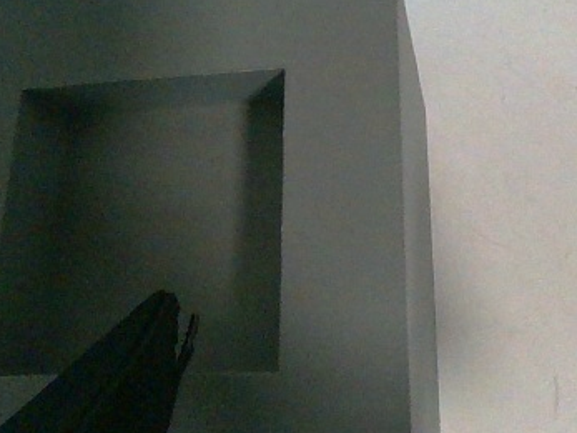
Input: Report the distance the square-recess cube near (335, 159) lies ahead of the fingertips along the gripper's heading. Measure in inches. Number only.
Output: 0.8
Input: How far above or below the gripper's pointing line does the square-recess cube near (335, 159) sit in the in-hand camera (inches)? Number only. Use signs: + is down.
Output: -0.5
Input: side-to-side offset of the square-recess cube near (335, 159) from fingertips
Measure in inches. Number only. Use signs: + is right.
Output: -0.5
